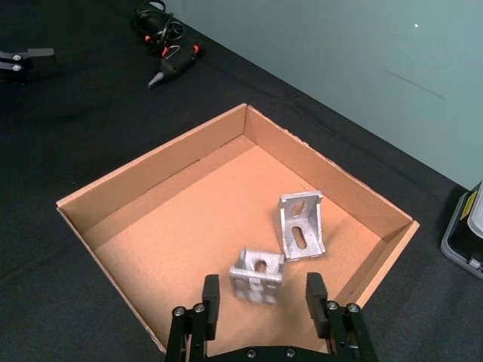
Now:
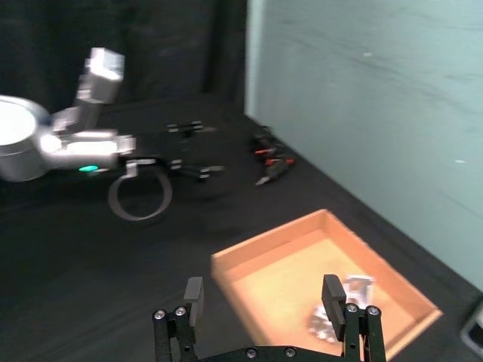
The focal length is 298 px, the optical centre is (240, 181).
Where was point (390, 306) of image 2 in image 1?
[348, 226]
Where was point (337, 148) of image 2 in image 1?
[268, 37]
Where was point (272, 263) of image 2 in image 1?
[173, 197]
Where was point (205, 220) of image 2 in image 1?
[63, 149]
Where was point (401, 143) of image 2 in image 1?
[345, 14]
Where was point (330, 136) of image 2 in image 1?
[258, 23]
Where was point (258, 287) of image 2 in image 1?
[149, 239]
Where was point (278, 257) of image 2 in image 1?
[181, 186]
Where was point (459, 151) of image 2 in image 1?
[417, 10]
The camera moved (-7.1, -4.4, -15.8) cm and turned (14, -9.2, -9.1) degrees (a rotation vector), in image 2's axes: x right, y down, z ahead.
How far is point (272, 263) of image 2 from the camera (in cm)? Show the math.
Same point in image 1: (173, 197)
Lens distortion: small
With the camera's turn undone = (173, 197) rotated by (-14, 9.2, 9.1) degrees = (213, 264)
Parallax in x = 213 − 272 = -59 px
Pixels from centre = 213 − 240 = -27 px
Depth = (focal length × move right − pixels from centre × move ahead) / parallax = (298 × (-7.1) − (-27) × (-15.8)) / (-59) = (-2115.8 − 426.6) / (-59) = -2542.4 / (-59) = 43.1 cm
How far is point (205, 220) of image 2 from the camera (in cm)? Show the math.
Same point in image 1: (63, 149)
Lens distortion: small
With the camera's turn undone = (63, 149) rotated by (-14, 9.2, 9.1) degrees = (124, 200)
Parallax in x = 124 − 205 = -81 px
Pixels from centre = 124 − 240 = -116 px
Depth = (focal length × move right − pixels from centre × move ahead) / parallax = (298 × (-7.1) − (-116) × (-15.8)) / (-81) = (-2115.8 − 1832.8) / (-81) = -3948.6 / (-81) = 48.7 cm
